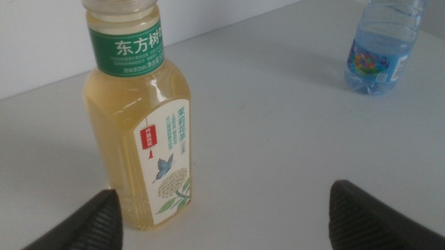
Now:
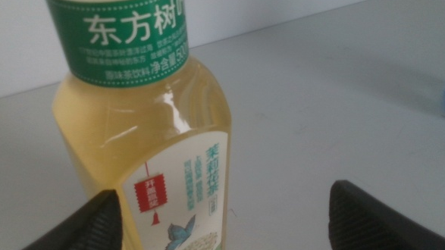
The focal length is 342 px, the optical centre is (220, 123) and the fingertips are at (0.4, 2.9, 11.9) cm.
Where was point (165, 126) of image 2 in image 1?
[153, 98]
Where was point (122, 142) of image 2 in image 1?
[133, 107]
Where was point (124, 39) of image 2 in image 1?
[134, 51]
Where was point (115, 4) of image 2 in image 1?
[131, 35]
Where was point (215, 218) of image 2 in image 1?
[185, 157]
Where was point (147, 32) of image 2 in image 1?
[145, 47]
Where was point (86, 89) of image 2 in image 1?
[109, 78]
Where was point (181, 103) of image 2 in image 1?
[161, 84]
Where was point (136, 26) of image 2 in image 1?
[140, 45]
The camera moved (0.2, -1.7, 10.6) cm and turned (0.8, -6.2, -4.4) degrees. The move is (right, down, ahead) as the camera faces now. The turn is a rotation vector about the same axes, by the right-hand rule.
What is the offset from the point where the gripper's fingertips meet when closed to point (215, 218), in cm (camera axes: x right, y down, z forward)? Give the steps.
Same point in image 1: (185, 157)
Lens distortion: small
With the camera's turn undone = (185, 157) rotated by (-0.8, 6.2, 4.4) degrees = (219, 160)
Parallax in y = 160 − 218 = -58 px
Pixels from centre = 160 − 123 = 37 px
Depth = (focal length × move down − pixels from centre × move ahead) ÷ parallax = (342 × (-1.7) − 37 × 10.6) ÷ (-58) = (-581.4 − 392.2) ÷ (-58) = -973.6 ÷ (-58) = 16.8 cm
Right of the camera = (x − centre x) × depth ÷ focal length = (215 − 220) × 16.8 ÷ 342 = -0.2 cm
Down from the camera = (y − centre y) × depth ÷ focal length = (218 − 123) × 16.8 ÷ 342 = 4.7 cm
Offset = (right, down, depth) − fingertips = (-0.2, 4.7, 16.8) − (0.4, 2.9, 11.9) = (-0.6, 1.8, 4.9) cm
Between the fingers? no
